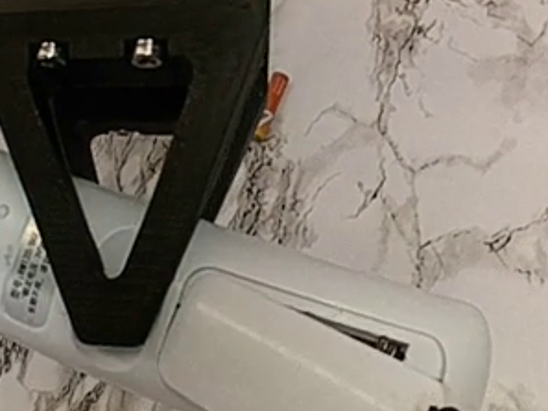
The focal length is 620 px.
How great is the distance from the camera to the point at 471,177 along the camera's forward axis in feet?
0.989

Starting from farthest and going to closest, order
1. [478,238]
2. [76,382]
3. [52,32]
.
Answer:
[76,382] → [478,238] → [52,32]

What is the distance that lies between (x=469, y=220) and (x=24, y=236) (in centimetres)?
21.9

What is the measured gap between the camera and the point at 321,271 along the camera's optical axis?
0.141 m

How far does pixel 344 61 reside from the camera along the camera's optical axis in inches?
14.17

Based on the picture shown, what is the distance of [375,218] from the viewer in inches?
12.24

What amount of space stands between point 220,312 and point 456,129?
22.0 cm

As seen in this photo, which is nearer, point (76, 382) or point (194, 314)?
point (194, 314)

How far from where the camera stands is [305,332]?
0.132 m

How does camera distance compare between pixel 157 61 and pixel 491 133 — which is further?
pixel 491 133

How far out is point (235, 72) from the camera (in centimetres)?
12.2

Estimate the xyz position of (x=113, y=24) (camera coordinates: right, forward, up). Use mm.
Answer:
(-32, 120, 37)

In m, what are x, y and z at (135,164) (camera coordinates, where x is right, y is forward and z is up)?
(-0.086, 0.382, 0.025)

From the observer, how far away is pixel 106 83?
0.447 feet

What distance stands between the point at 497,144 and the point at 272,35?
0.163 metres

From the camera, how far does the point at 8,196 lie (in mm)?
137

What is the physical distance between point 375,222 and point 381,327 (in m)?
0.178

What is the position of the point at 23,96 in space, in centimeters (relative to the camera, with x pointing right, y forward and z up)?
(-5.3, 12.2, 2.3)

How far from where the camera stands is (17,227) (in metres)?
0.135

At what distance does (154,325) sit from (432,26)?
0.911 feet

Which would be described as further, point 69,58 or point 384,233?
point 384,233

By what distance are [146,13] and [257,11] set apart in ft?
0.074

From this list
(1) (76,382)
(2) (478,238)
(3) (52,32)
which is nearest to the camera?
(3) (52,32)
